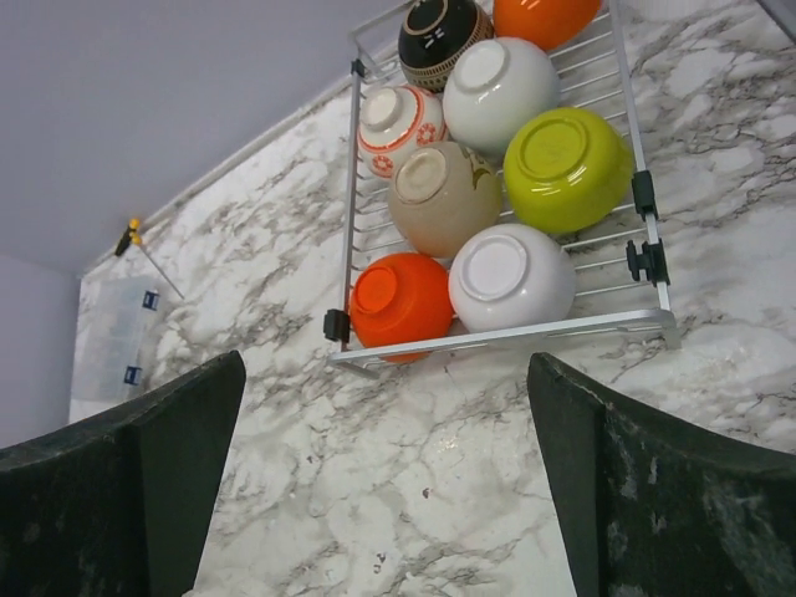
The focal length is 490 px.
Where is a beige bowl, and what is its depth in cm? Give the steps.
Location: (443, 199)
Opposite edges: (400, 231), (485, 161)
Size in the image = √((485 − 400)² + (231 − 161)²) = 110 px
Physical size ≈ 10.2 cm
Depth = focal length × physical size ÷ size in the image = 490 × 10.2 ÷ 110 = 45.4 cm
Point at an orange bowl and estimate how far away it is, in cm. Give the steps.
Location: (549, 24)
Opposite edges: (494, 25), (586, 25)
Size in the image = 586 − 494 = 92 px
Physical size ≈ 9.3 cm
Depth = focal length × physical size ÷ size in the image = 490 × 9.3 ÷ 92 = 49.5 cm
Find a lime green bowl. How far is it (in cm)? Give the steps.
Location: (567, 164)
Opposite edges: (521, 129), (606, 214)
Size in the image = √((606 − 521)² + (214 − 129)²) = 120 px
Physical size ≈ 10.4 cm
Depth = focal length × physical size ÷ size in the image = 490 × 10.4 ÷ 120 = 42.5 cm
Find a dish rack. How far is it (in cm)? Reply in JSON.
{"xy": [615, 301], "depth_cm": 43.7}
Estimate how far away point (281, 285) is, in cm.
66.2
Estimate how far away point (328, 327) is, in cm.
48.5
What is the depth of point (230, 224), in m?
0.763
